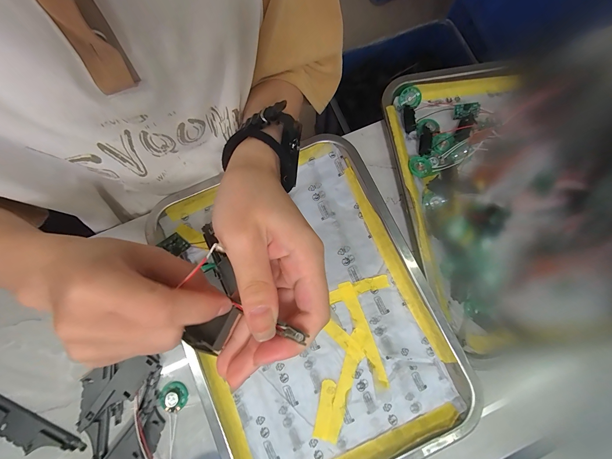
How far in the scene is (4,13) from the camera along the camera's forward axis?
0.474 ft

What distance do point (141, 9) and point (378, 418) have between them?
0.398m

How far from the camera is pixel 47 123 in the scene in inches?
7.67

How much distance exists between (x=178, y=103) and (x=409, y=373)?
1.121 ft

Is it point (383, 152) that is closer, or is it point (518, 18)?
point (383, 152)

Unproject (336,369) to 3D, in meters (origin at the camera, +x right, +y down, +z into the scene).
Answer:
(0.033, 0.152, 0.294)

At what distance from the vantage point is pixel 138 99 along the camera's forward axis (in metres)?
0.202

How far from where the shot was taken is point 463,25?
94.2cm

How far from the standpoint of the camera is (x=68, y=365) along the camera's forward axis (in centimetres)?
29.6

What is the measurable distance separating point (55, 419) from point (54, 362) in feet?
0.184

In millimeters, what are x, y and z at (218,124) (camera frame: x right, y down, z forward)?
(-87, -105, 270)

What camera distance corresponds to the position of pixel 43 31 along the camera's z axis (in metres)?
0.154

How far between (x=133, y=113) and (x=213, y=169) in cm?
11.3

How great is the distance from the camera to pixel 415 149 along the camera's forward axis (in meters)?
0.348

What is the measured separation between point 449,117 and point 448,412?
344 millimetres

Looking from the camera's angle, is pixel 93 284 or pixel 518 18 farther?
pixel 518 18

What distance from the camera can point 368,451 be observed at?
27.4 cm

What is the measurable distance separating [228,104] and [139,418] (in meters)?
0.324

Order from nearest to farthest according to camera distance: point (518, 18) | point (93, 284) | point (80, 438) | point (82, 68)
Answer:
point (93, 284)
point (82, 68)
point (80, 438)
point (518, 18)

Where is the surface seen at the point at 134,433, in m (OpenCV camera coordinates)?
(-0.174, 0.206, 0.274)

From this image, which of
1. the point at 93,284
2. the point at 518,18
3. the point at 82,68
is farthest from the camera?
the point at 518,18

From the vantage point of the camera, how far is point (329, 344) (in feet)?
0.980

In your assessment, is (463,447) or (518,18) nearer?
(463,447)
